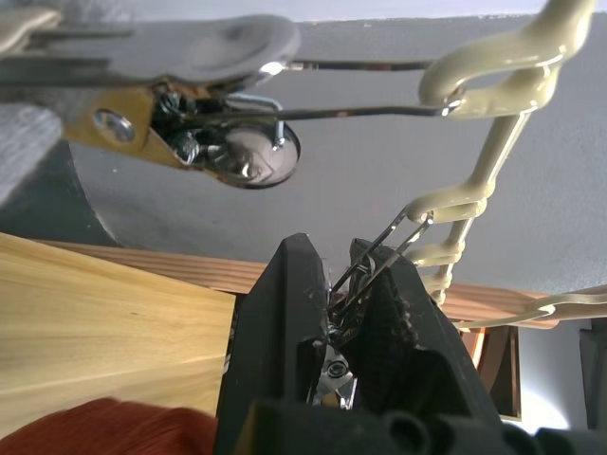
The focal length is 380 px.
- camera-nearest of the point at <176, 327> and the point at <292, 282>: point at <292, 282>
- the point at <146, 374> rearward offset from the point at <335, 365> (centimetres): 28.9
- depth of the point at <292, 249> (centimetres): 8.4
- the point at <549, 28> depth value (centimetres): 6.8
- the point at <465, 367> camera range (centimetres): 6.3
